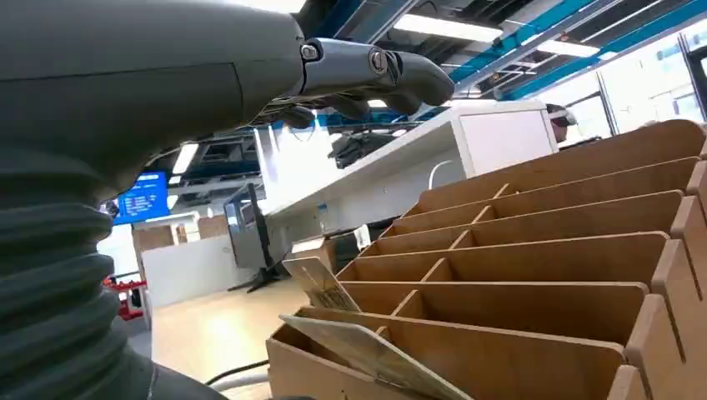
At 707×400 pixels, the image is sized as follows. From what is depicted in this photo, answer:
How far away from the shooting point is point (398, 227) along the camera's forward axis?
0.922ft

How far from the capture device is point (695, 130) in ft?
0.487

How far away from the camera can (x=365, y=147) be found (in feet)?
2.608

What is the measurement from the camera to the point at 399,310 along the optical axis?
166 millimetres

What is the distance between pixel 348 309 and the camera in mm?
191

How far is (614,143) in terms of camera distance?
174 mm

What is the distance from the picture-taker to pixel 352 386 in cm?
14.0

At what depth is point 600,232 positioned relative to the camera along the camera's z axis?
14.4cm
